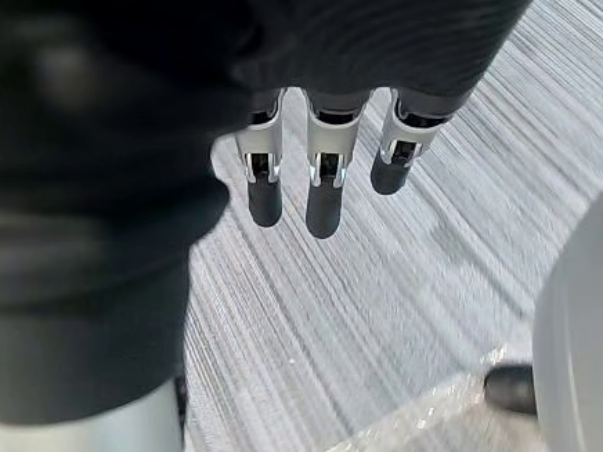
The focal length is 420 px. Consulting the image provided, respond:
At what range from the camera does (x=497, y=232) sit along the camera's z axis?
1.756 ft

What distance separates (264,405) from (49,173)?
59.2 cm

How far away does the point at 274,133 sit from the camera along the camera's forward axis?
0.128 m

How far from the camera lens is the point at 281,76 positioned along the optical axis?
0.253ft

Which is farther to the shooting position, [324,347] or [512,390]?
[324,347]

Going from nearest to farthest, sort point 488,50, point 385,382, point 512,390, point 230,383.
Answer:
point 488,50
point 512,390
point 385,382
point 230,383

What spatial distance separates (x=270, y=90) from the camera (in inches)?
3.37

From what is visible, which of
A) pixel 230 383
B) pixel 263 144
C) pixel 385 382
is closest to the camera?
pixel 263 144

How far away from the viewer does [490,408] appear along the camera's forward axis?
1.576ft

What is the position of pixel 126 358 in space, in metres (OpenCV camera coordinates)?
(-0.023, 0.018, 0.055)

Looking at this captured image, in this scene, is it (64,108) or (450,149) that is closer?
(64,108)

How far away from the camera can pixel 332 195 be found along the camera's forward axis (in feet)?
0.562

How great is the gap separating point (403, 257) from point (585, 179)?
238 mm

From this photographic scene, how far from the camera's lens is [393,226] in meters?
0.584

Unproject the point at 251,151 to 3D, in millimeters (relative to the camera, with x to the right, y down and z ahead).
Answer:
(-17, -25, 138)

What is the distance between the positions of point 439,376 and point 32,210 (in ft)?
1.759

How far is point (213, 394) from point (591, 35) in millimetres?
735

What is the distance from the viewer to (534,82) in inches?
23.04

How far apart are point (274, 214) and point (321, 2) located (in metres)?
0.120

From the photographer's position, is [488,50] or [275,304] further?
[275,304]

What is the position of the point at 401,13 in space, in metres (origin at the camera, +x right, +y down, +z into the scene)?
(0.015, -0.032, 0.063)

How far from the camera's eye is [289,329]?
0.594m

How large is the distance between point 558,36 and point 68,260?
0.723 metres
